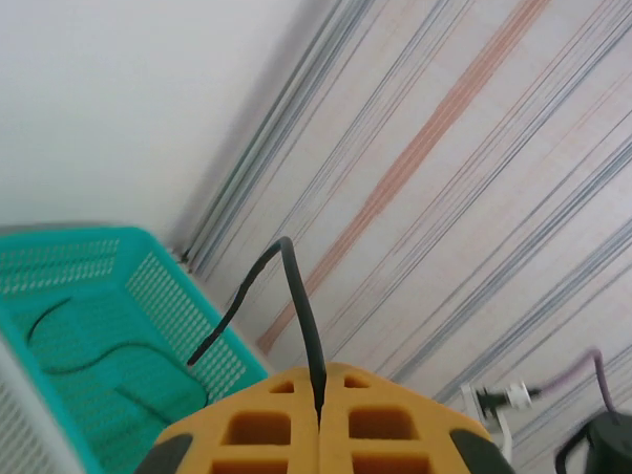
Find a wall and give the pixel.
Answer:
(455,142)
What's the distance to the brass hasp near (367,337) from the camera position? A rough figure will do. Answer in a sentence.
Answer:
I don't see a brass hasp.
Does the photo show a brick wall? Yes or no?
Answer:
No
